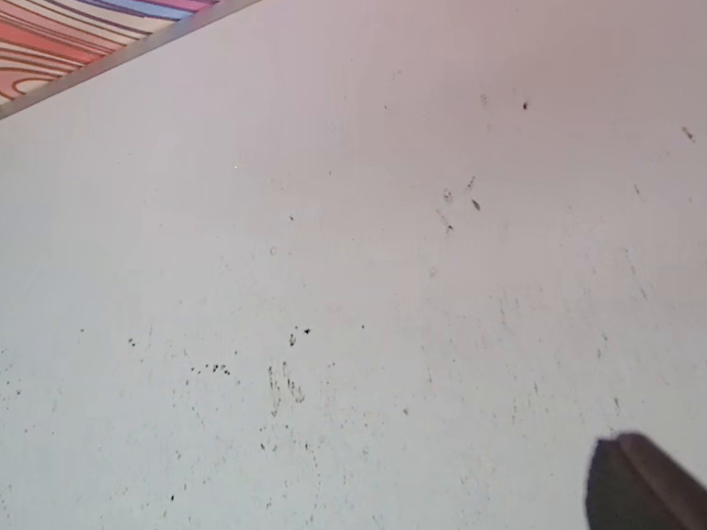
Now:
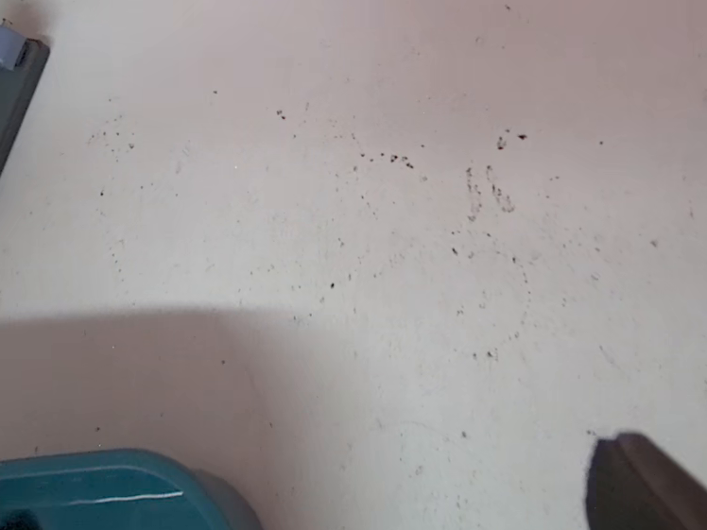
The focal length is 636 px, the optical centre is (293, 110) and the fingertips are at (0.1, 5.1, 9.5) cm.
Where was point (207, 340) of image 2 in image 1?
out of view
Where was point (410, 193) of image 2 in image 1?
[228, 398]
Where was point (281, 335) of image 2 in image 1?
out of view
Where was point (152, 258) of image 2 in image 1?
[34, 498]
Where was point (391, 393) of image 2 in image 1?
out of view
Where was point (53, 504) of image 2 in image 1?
out of view
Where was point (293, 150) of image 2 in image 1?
[141, 374]
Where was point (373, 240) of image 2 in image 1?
[202, 447]
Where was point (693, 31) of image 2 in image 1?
[419, 217]
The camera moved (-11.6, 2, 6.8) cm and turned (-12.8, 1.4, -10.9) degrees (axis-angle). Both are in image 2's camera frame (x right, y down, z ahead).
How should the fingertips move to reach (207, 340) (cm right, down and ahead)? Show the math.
Match in image 1: out of view, so can't triangulate
Depth by eye ≈ 30.2 cm
Right of the camera ≈ -4.1 cm
Down from the camera ≈ 10.2 cm
Offset = (right, down, depth) - fingertips = (-4.1, 10.2, 30.2) - (0.1, 5.1, 9.5) = (-4.2, 5.1, 20.7) cm
Would closing now pinch that exact spot? no
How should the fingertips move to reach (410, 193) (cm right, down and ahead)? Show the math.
Match in image 1: (228, 398)
Lens distortion: small
Without the rotation = (228, 398) rotated by (12.8, -1.4, 10.9) degrees = (180, 224)
Disparity in x = 180 - 410 = -230 px
Pixels from centre = 180 - 293 = -113 px
Depth = (focal length * move right - pixels from centre * move ahead) / disparity = (636 * (-11.6) - (-113) * 6.8) / (-230) = (-7377.6 - (-768.4)) / (-230) = -6609.2 / (-230) = 28.7 cm
Right of the camera ≈ 5.3 cm
Down from the camera ≈ 3.5 cm
Offset = (right, down, depth) - fingertips = (5.3, 3.5, 28.7) - (0.1, 5.1, 9.5) = (5.2, -1.6, 19.2) cm
Would closing now pinch that exact spot? no
